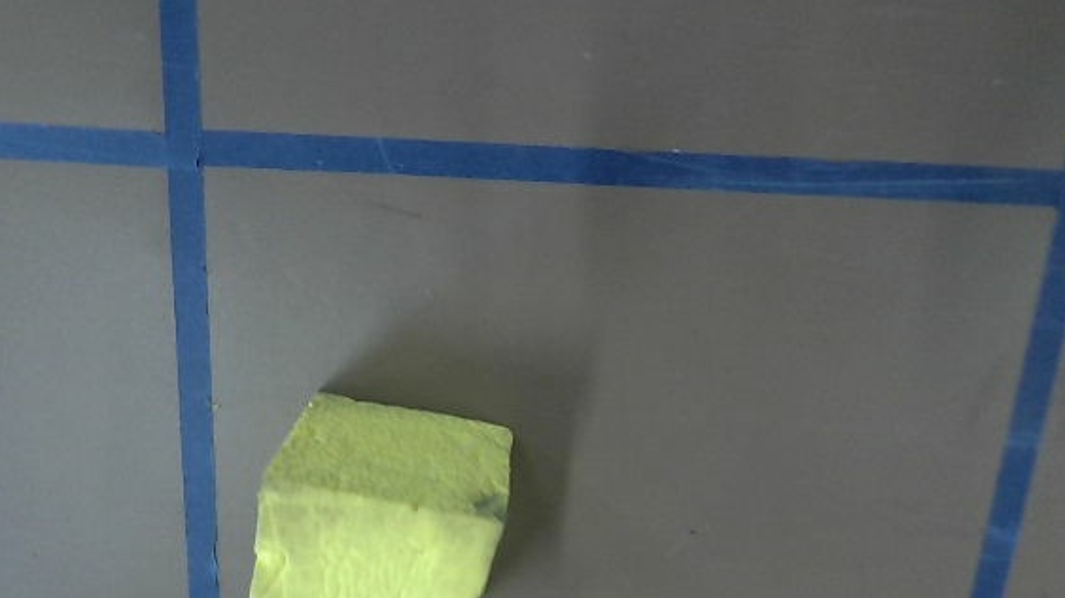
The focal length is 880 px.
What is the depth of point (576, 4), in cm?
22.6
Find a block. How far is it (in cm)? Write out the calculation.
Position in the image: (384, 498)
Edge pixels: (256, 538), (485, 583)
Size in pixels = √((485 - 256)² + (583 - 538)²) = 233 px
True size ≈ 5.5 cm
Depth = focal length × true size / size in pixels = 880 × 5.5 / 233 = 20.8 cm
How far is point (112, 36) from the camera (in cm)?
23.3
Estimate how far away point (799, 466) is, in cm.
25.8
